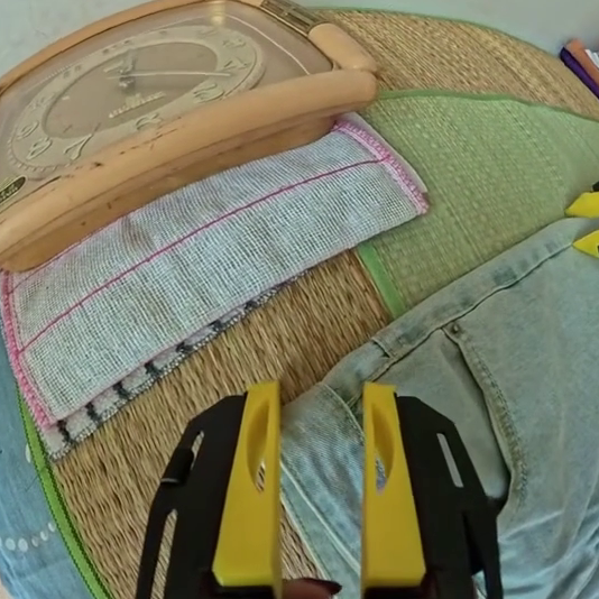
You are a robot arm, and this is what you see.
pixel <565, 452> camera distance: 22.4 cm
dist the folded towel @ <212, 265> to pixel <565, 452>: 38.2 cm
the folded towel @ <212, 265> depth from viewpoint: 25.6 cm
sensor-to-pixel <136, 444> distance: 21.8 cm
